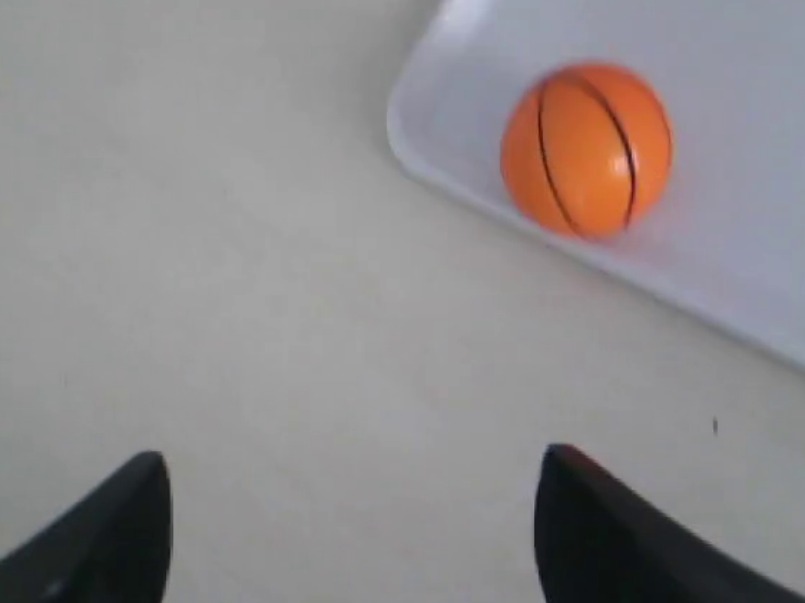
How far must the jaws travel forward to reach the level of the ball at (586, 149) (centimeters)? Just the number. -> 14.0
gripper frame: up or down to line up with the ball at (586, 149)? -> up
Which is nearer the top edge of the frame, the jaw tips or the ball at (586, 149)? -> The ball at (586, 149).
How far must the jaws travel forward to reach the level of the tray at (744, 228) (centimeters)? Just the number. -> 15.5
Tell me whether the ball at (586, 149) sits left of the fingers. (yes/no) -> No.
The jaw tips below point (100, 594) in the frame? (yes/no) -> No.
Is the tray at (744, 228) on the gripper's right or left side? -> right
